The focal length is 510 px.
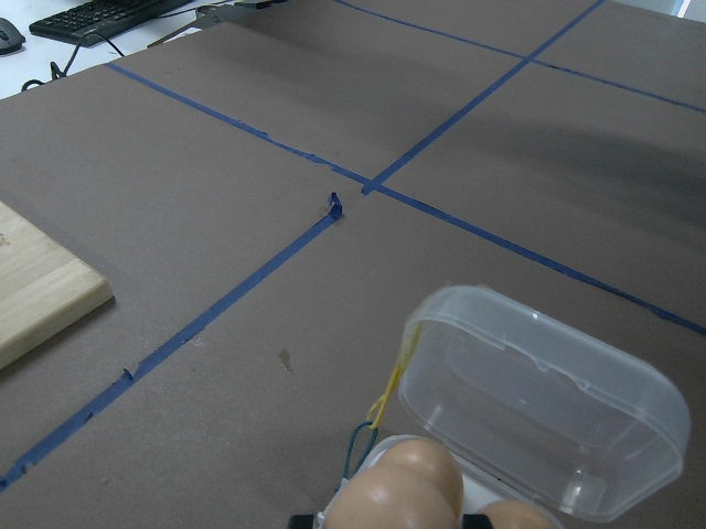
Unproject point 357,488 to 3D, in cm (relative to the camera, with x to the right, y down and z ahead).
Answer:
(0.1, 6.7, 15.4)

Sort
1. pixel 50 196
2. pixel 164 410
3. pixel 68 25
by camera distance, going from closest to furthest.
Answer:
pixel 164 410 → pixel 50 196 → pixel 68 25

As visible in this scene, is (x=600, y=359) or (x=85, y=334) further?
(x=85, y=334)

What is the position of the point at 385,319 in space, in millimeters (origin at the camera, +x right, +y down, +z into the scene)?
(22, 35, 352)

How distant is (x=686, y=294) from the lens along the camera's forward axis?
15.26 inches

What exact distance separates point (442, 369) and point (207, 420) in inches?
5.38

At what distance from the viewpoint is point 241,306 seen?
352 millimetres

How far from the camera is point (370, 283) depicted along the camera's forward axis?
37.6 centimetres

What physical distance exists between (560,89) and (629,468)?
545mm

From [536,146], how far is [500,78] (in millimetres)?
166

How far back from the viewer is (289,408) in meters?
0.298

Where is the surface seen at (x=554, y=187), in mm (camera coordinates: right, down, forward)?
(188, -75, 481)

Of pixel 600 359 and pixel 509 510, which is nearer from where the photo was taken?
pixel 600 359

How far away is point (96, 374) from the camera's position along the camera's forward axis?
12.09 inches

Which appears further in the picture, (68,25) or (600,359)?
(68,25)

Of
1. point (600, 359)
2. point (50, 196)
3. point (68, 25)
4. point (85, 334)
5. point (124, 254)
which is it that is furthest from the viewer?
point (68, 25)

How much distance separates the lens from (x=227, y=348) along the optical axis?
32.6 cm

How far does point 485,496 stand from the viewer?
0.243 meters

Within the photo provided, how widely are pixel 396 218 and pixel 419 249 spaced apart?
0.041 m

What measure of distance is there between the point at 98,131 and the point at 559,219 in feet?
1.458

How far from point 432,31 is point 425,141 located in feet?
1.077

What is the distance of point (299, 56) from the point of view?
669 mm

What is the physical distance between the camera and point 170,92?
0.575m
